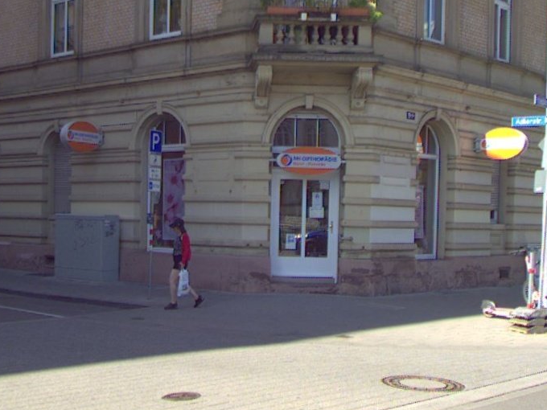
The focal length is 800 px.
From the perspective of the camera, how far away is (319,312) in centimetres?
1339

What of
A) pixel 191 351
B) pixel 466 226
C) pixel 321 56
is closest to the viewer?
pixel 191 351

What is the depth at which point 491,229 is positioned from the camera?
65.3 ft

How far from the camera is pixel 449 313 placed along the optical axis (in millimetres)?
13868

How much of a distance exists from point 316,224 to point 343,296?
15.0 ft

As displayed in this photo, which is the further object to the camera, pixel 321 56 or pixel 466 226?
pixel 466 226

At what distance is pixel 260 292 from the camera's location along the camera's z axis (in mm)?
15867

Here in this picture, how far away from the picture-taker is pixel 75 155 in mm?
19138

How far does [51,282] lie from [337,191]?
6590 mm

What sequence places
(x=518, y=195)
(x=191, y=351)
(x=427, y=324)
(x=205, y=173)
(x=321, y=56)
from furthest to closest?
(x=518, y=195) > (x=205, y=173) > (x=321, y=56) > (x=427, y=324) > (x=191, y=351)

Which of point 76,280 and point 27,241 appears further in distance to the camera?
point 27,241

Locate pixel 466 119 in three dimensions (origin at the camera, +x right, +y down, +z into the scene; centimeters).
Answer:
(436, -188, 1903)

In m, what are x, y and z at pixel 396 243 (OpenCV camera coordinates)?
(2.49, 0.78, 17.01)

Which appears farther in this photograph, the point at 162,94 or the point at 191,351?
the point at 162,94

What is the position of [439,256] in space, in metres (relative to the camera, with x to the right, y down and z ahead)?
(3.70, 1.13, 18.69)

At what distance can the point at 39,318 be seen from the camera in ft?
39.2

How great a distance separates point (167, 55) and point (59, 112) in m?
3.66

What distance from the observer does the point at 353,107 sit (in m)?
16.5

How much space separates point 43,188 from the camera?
1992cm

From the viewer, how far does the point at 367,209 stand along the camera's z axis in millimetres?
16550

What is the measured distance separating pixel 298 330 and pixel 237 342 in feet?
4.92

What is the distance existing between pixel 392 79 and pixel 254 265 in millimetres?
4684

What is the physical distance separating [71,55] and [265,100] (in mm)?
5805
